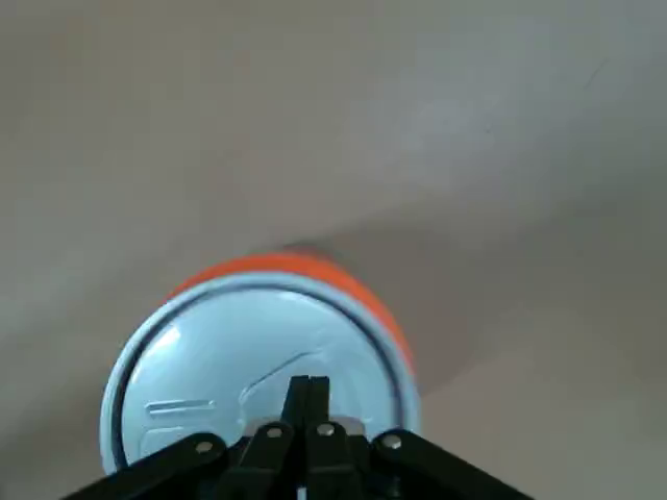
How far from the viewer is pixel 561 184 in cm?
42.4

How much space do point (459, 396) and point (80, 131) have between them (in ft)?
1.551

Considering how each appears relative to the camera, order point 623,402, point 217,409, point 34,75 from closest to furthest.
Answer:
point 217,409
point 34,75
point 623,402

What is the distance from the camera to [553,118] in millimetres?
422

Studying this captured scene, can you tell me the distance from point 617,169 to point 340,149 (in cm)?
29.7

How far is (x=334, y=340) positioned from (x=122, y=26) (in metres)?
0.390

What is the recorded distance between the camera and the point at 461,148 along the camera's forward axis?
418mm

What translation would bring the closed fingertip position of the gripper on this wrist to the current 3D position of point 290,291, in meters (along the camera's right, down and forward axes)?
(-0.015, -0.034, 0.057)

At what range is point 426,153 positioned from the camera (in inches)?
16.41

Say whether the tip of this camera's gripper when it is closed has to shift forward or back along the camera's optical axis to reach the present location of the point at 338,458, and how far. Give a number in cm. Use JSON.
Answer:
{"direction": "back", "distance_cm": 6.3}

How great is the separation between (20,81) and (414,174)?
0.403m

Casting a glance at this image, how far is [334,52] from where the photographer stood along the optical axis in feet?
1.344

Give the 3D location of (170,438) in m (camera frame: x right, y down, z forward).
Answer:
(-0.083, 0.094, 0.202)

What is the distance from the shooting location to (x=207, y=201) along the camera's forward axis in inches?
16.05

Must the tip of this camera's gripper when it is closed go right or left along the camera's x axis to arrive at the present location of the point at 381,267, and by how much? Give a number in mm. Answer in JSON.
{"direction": "right", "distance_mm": 57}

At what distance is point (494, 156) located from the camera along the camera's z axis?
1.378 ft

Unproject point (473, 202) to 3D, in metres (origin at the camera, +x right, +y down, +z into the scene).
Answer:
(0.145, -0.051, 0.420)

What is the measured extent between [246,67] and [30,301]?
1.051 ft

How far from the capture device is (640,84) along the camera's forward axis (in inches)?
16.73

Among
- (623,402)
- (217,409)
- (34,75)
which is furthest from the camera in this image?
(623,402)

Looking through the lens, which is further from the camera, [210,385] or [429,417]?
[429,417]

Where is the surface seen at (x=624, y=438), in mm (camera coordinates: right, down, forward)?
(315, 203, 435)

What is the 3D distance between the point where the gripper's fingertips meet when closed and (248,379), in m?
0.063

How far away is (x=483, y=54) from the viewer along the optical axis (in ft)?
1.367

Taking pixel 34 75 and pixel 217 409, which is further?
pixel 34 75

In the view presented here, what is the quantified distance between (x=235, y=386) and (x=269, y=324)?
36 millimetres

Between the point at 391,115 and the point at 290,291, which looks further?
the point at 391,115
